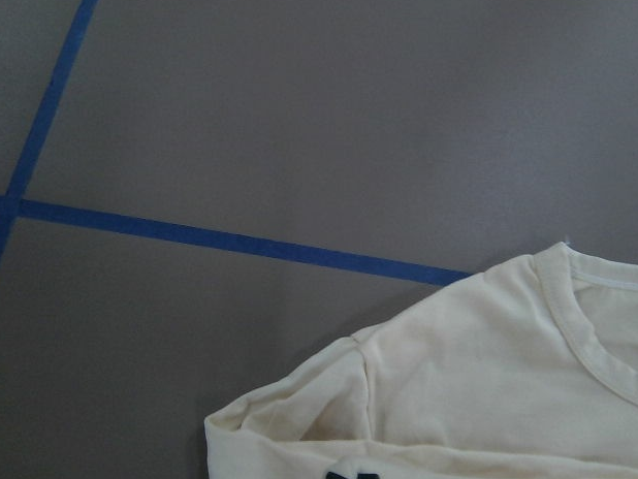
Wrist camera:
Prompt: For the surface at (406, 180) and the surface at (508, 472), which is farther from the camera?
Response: surface at (406, 180)

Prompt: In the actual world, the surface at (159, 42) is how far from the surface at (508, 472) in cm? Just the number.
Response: 30.9

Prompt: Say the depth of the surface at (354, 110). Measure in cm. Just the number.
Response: 29.7

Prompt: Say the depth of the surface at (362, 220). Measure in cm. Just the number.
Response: 27.5

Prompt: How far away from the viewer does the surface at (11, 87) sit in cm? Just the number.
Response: 28.0

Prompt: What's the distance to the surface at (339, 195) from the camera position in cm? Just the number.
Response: 27.8

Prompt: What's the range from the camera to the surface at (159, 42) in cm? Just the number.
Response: 29.9

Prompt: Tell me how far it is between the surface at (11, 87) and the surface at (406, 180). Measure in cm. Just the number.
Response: 23.7

